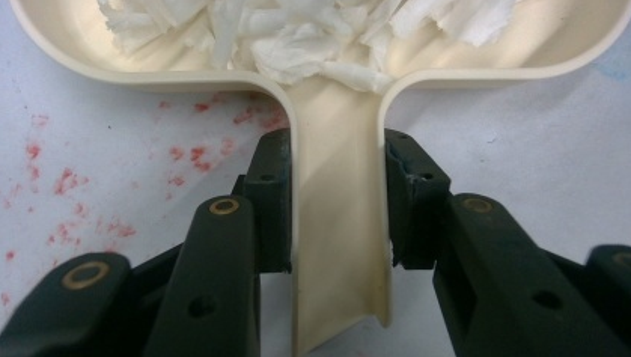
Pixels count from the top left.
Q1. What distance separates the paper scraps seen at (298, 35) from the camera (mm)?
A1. Depth: 92 mm.

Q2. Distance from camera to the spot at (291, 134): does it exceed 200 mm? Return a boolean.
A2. false

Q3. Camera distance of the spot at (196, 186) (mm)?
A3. Depth: 109 mm.

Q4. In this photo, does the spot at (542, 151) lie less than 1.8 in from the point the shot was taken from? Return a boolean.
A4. false

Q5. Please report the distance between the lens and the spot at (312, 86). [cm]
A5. Approximately 9.7 cm.

